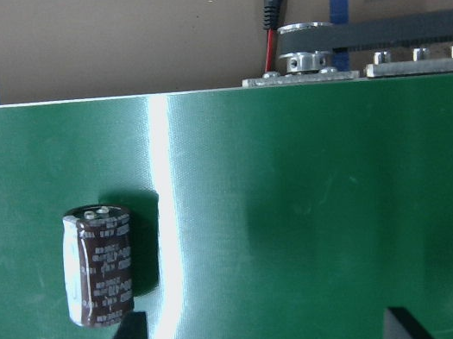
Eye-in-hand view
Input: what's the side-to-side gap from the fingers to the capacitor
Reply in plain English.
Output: In the left-right direction, the capacitor is displaced from the claw by 7.6 centimeters to the left.
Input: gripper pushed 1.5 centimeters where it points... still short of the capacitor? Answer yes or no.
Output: Yes
